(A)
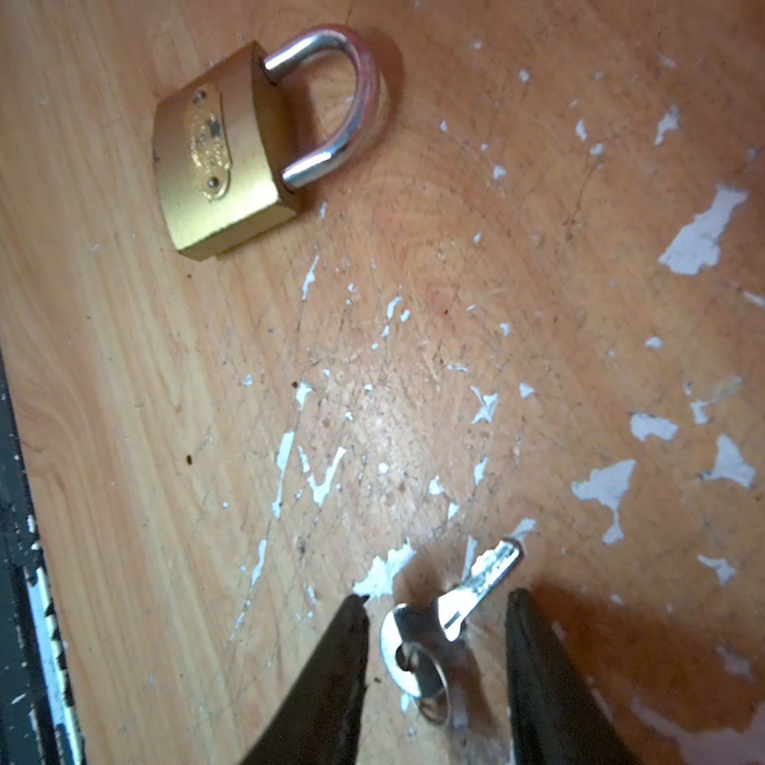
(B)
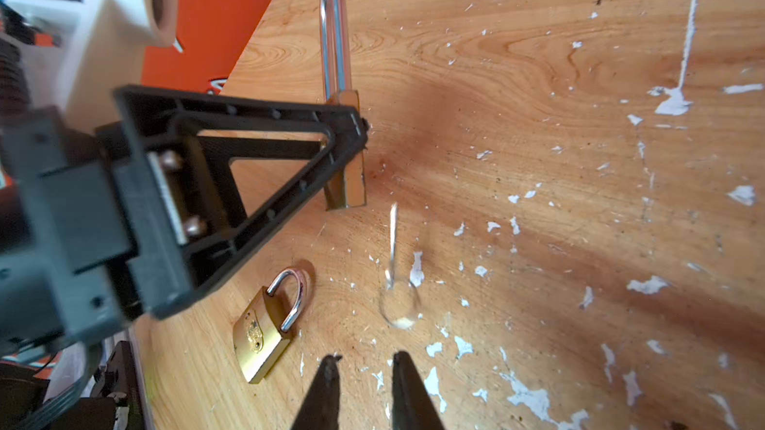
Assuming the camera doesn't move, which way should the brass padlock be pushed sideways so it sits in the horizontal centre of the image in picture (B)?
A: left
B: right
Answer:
B
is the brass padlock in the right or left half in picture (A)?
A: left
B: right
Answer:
A
